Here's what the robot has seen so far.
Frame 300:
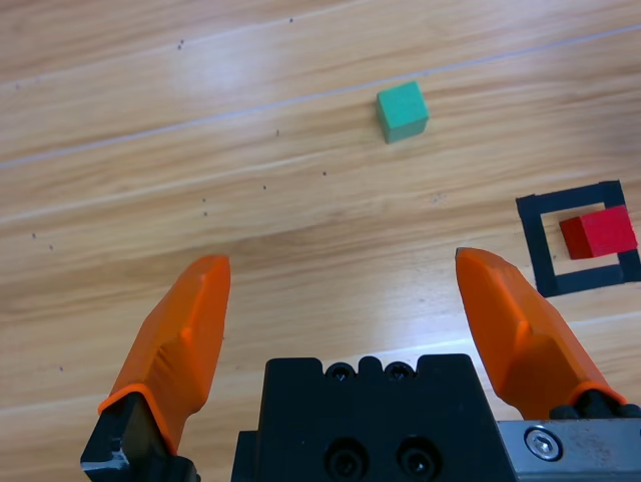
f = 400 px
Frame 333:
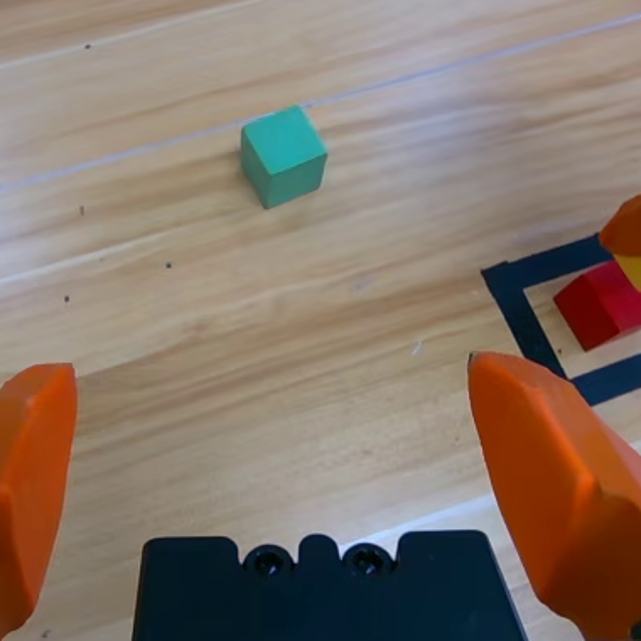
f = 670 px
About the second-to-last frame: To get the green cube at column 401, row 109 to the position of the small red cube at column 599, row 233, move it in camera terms 17 cm to the right, 12 cm down and 3 cm back.
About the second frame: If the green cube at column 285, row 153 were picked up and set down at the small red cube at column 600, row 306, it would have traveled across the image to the right.
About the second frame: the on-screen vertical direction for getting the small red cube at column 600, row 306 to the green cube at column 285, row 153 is up
